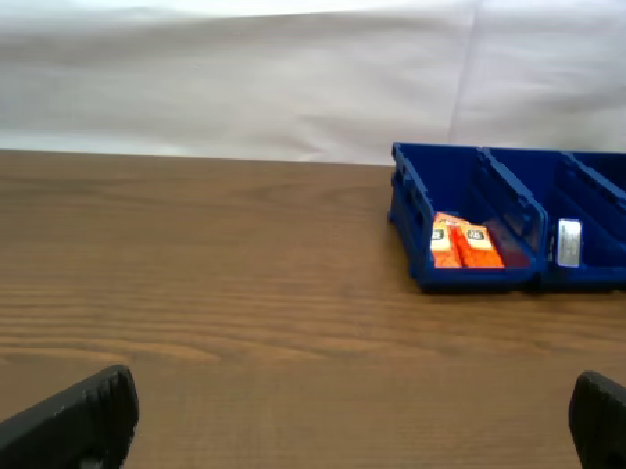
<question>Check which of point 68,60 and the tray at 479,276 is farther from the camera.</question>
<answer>point 68,60</answer>
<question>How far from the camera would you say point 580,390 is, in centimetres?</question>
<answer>8.5 cm</answer>
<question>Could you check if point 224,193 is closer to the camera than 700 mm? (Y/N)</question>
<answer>Y</answer>
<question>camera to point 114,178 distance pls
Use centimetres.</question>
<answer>53.8 cm</answer>
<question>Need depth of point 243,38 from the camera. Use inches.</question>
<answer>20.7 in</answer>
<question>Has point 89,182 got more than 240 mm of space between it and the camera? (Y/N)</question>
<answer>Y</answer>
